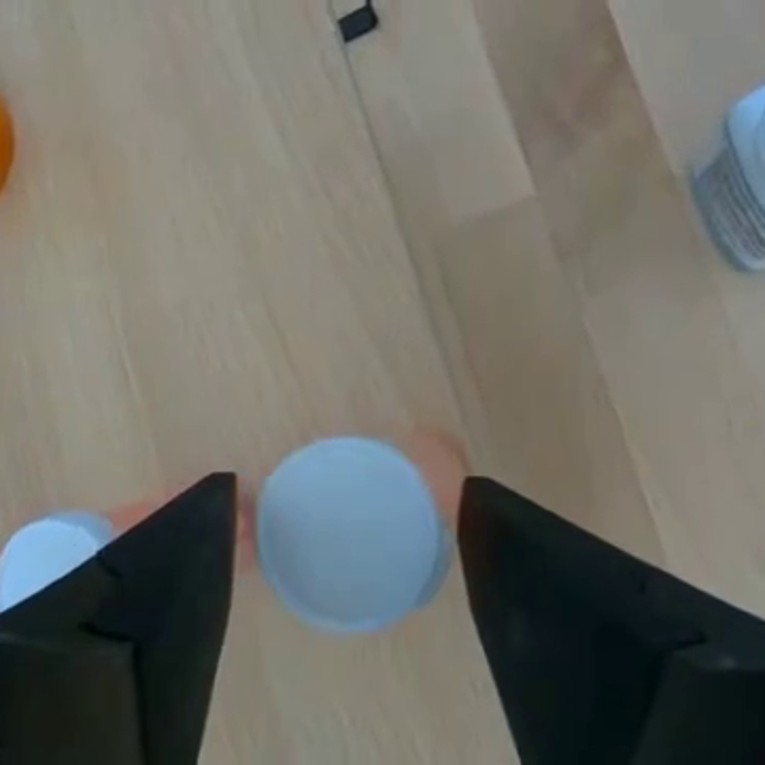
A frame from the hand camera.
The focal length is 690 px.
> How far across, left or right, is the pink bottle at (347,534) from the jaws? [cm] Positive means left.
0.2
